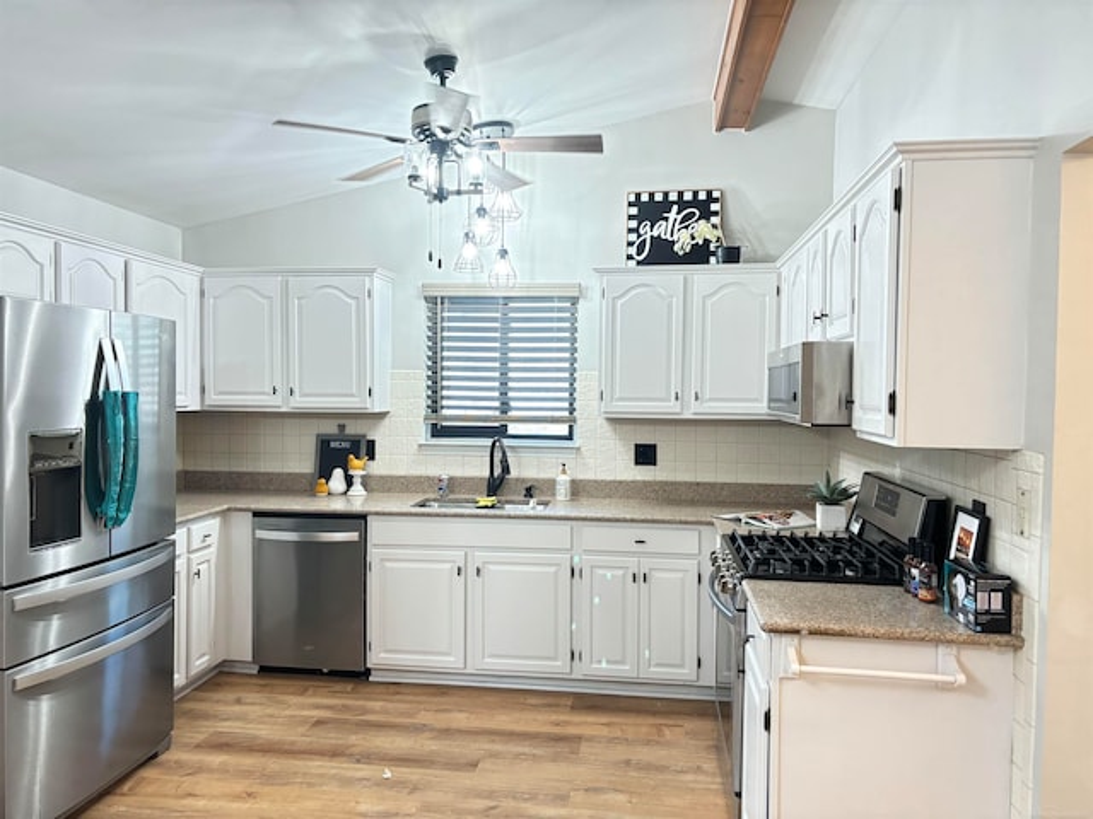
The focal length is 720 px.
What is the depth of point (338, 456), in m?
4.285
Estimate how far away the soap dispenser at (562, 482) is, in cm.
403.9
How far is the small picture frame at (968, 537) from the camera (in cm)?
220.7
